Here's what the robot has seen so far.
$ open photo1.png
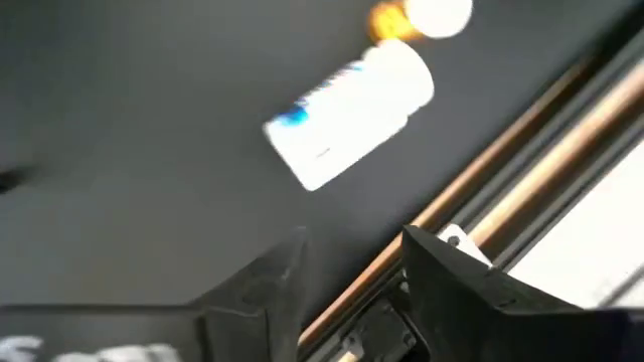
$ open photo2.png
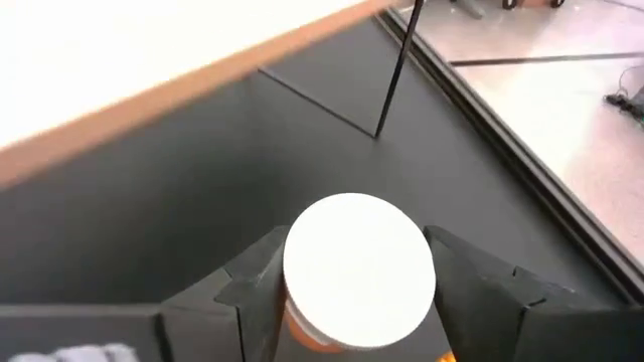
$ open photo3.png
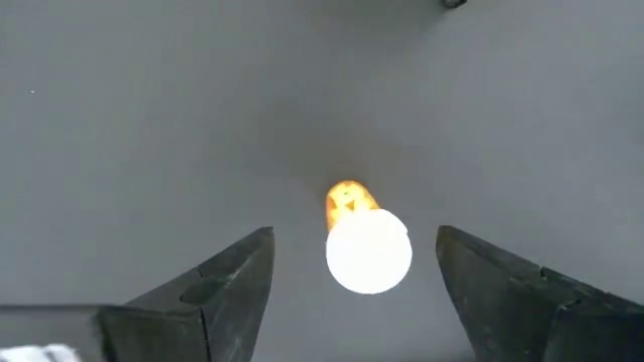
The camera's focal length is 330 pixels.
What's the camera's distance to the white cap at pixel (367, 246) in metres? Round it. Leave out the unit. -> 0.10
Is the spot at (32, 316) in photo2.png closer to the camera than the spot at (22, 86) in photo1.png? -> yes
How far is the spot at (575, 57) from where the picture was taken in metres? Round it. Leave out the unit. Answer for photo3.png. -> 0.15
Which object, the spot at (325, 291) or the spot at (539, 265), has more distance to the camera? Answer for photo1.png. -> spot at (539, 265)
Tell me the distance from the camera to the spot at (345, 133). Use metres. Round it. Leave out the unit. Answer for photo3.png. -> 0.15
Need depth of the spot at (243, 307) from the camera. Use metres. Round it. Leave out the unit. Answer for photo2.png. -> 0.06
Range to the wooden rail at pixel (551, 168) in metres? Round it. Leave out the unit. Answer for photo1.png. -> 0.25
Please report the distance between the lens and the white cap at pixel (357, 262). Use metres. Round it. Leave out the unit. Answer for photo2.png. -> 0.10
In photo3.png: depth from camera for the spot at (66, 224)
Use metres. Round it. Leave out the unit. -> 0.16
